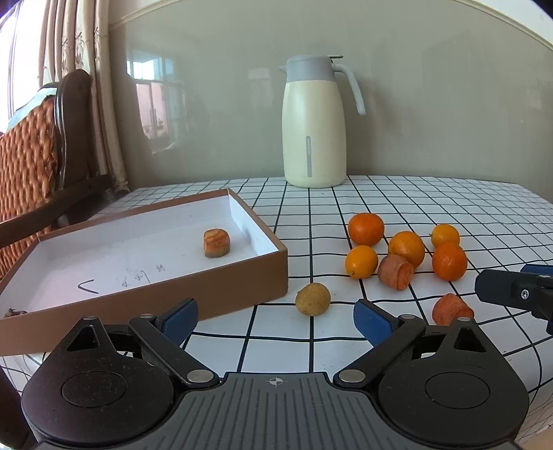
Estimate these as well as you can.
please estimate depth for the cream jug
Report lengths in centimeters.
44.4
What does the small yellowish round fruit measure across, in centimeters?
2.8
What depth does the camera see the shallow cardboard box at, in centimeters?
20.1
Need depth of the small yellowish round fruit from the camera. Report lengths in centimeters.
18.6
